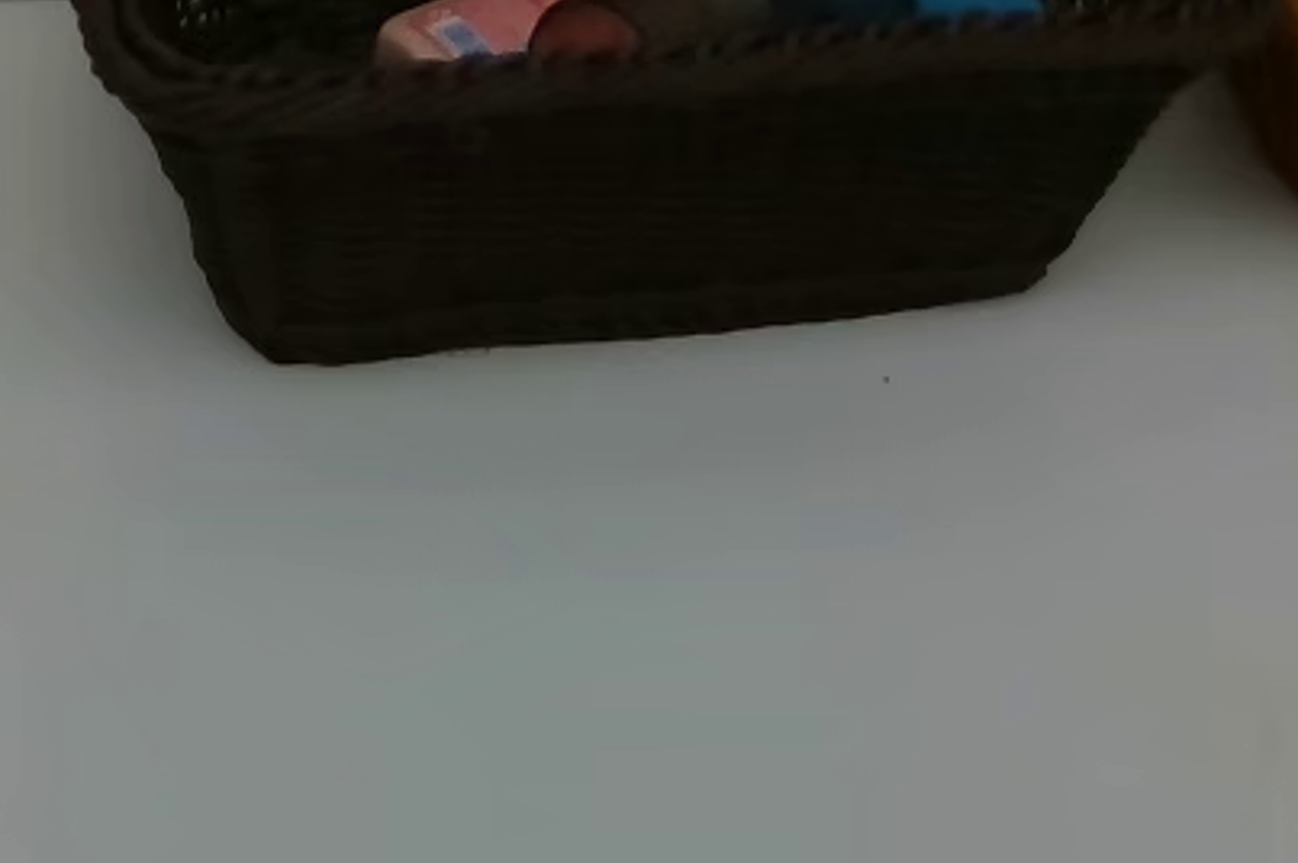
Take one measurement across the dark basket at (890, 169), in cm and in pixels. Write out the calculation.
Physical size: about 24.6 cm
Opposite edges: (162, 162), (1122, 162)
Apparent size = 1122 - 162 = 960 px
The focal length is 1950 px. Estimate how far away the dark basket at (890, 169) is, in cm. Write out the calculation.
Depth = focal length * physical size / apparent size = 1950 * 24.6 / 960 = 50.0 cm
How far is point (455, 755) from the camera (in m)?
0.453
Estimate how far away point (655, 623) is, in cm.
47.8
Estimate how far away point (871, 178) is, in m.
0.499
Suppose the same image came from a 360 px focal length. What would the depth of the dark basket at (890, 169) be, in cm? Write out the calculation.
Depth = focal length * physical size / apparent size = 360 * 24.6 / 960 = 9.2 cm
